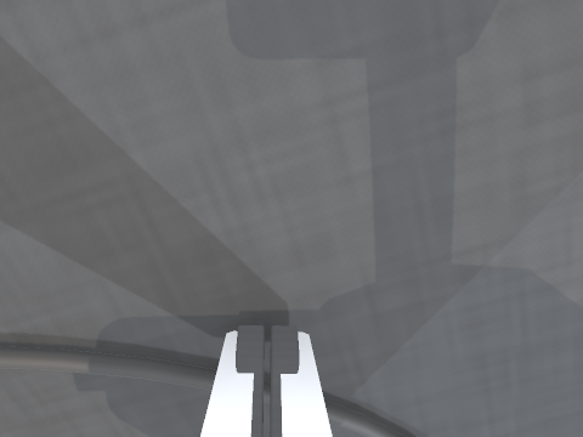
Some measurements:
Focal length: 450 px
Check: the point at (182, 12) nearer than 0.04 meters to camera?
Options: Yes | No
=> No
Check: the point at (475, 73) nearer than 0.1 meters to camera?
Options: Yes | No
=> Yes
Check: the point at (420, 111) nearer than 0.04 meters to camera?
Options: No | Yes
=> No
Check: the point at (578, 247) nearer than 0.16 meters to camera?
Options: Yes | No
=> Yes
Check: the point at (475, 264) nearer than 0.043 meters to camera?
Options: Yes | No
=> No
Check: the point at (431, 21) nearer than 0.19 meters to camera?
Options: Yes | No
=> Yes
